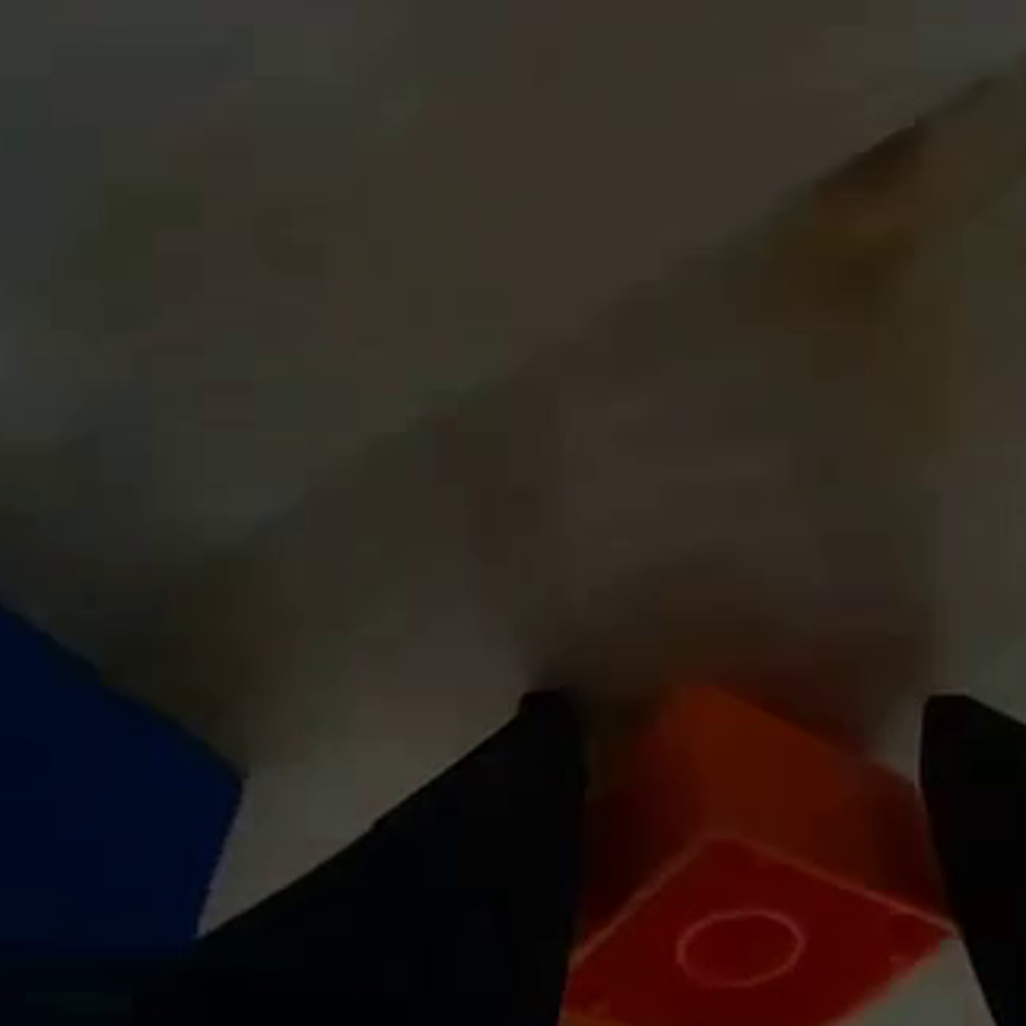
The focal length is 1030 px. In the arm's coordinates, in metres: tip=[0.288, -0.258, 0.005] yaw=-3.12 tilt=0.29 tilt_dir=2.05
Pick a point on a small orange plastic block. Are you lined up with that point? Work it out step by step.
Small orange plastic block: at (751, 925)
Going straight down, the gripper lands at: (763, 735)
Gap right in the picture ≈ -0.004 m
Gap up in the picture ≈ -0.008 m
Picture right, in the arm's axes = (cos(yaw), sin(yaw)) = (cos(-3.12), sin(-3.12)) = (-1.000, -0.022)
Picture up, in the arm's axes = (-sin(yaw), cos(yaw)) = (0.022, -1.000)
Move = gap right × picture right + gap up × picture up = -0.004 × (-1.000, -0.022) + (-0.008) × (0.022, -1.000) = (0.004, 0.008) m
New position = tip + move = (0.288, -0.258) + (0.004, 0.008) = (0.292, -0.250) m
Distance to move = √(0.004² + 0.008²) = 0.009 m
Lined up (within 0.02 m)? 0.009 < 0.02, so yes
